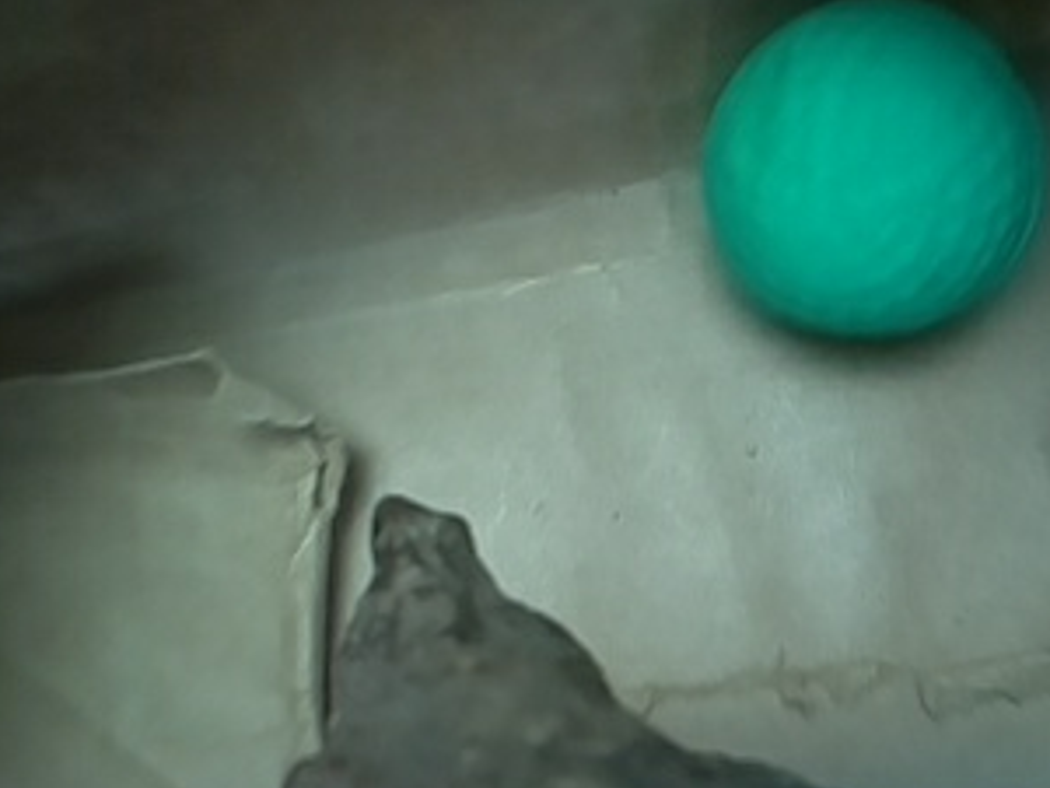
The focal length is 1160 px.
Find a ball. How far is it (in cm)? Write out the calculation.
Pixel: (876, 138)
Endpoints: (705, 166), (1041, 166)
Span in the image = 1041 − 705 = 336 px
Actual span ≈ 4.2 cm
Depth = focal length × actual span / span in the image = 1160 × 4.2 / 336 = 14.5 cm
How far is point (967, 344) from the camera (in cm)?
15.9
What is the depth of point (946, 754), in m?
0.154
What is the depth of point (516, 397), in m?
0.163
